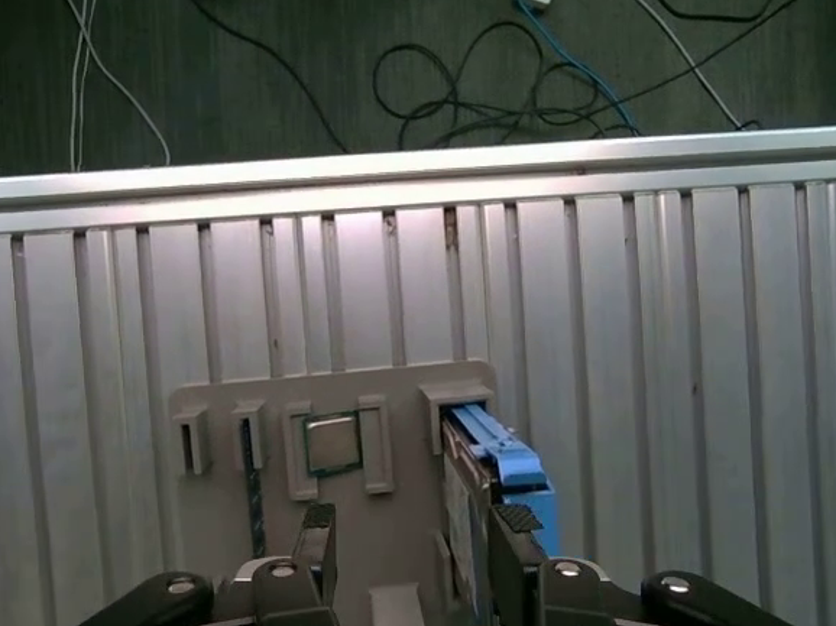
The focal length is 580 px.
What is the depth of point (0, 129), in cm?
118.4
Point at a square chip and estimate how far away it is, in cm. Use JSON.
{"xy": [333, 444], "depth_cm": 35.8}
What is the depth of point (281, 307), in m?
0.374
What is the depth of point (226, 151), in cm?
119.4
